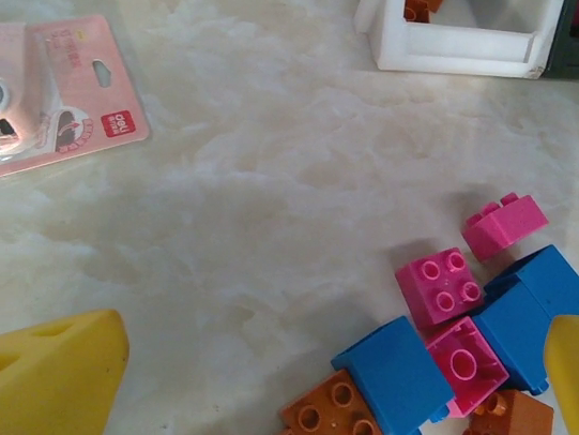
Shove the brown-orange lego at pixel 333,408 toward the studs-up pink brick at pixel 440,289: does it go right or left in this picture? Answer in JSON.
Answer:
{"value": "right"}
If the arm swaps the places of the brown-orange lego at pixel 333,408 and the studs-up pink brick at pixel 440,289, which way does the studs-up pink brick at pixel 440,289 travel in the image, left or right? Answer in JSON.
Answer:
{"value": "left"}
